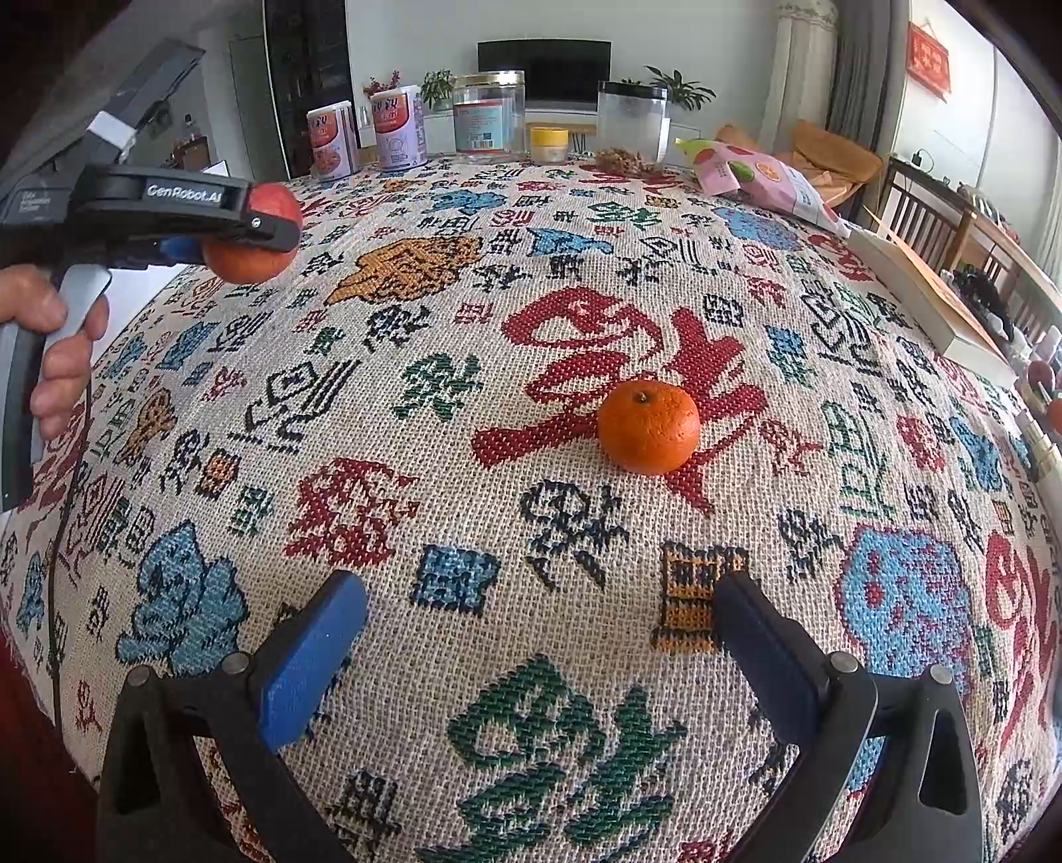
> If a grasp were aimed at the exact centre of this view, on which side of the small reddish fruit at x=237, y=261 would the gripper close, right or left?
right
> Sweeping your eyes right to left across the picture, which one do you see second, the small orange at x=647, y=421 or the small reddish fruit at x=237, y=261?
the small reddish fruit
